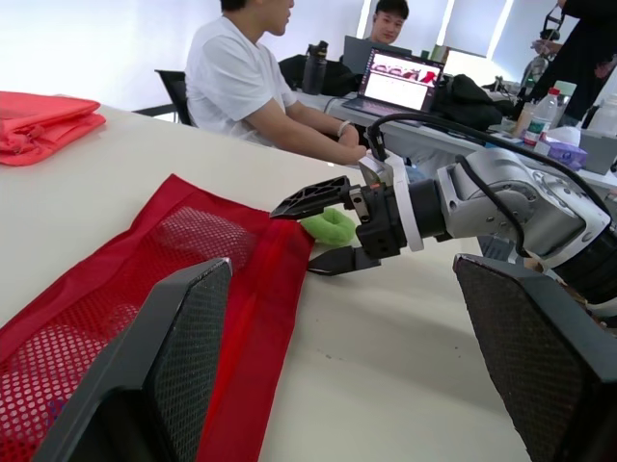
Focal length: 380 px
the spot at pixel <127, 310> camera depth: 26.6 centimetres
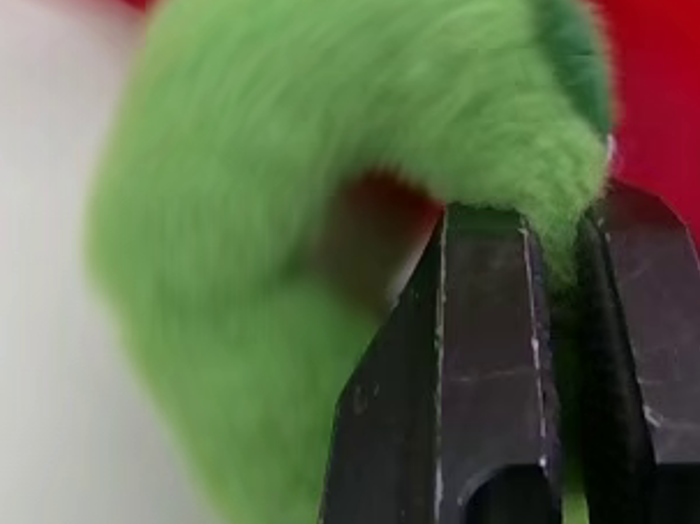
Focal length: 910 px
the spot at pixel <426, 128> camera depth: 8.6 centimetres
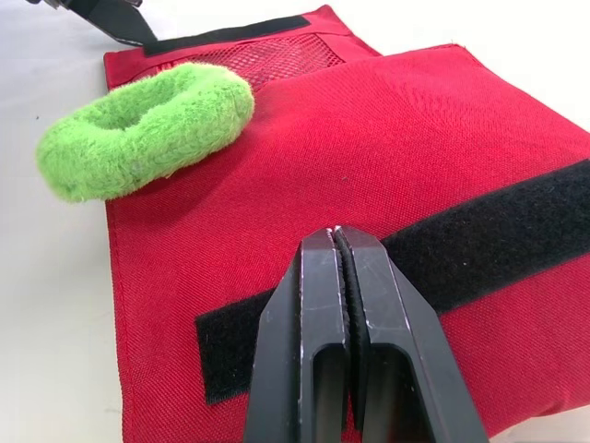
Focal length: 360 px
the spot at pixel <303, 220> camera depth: 11.7 centimetres
